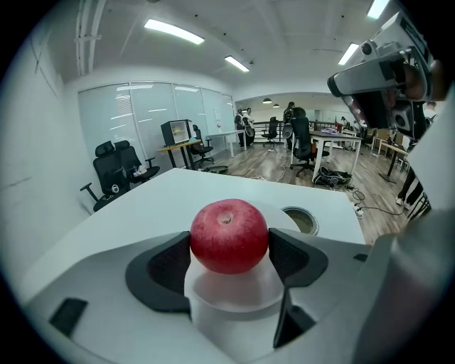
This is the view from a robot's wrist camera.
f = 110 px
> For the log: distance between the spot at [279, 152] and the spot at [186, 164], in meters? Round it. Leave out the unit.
2.66
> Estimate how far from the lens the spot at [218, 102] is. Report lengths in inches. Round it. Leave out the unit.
139
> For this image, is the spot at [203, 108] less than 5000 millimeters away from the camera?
yes
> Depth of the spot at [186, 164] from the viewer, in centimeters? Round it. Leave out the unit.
259
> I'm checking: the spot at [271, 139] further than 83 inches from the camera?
yes
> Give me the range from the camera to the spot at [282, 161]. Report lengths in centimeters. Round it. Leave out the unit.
238
